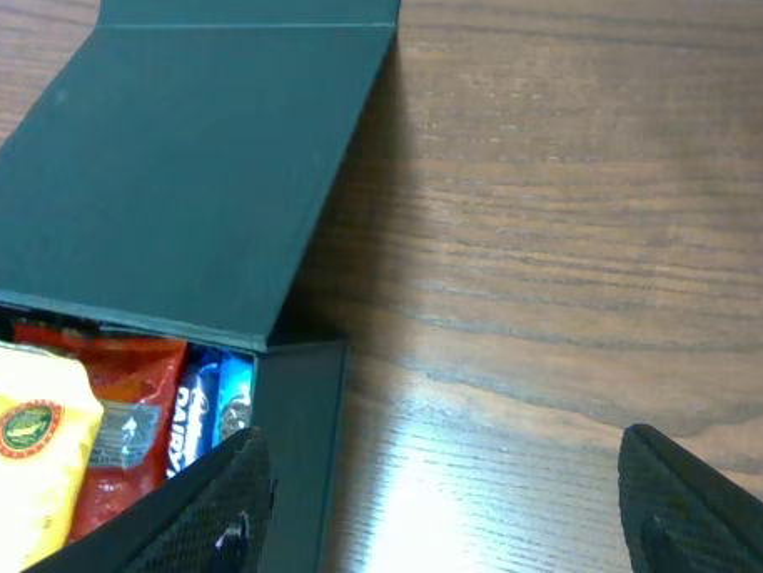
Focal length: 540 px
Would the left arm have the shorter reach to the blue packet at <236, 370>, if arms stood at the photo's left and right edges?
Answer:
yes
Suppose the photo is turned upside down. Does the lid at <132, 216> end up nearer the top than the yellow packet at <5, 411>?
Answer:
no
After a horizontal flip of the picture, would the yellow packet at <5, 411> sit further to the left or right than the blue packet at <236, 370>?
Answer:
right
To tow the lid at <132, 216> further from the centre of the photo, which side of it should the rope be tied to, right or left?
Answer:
left
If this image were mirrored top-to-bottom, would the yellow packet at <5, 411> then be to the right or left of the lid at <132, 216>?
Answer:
left
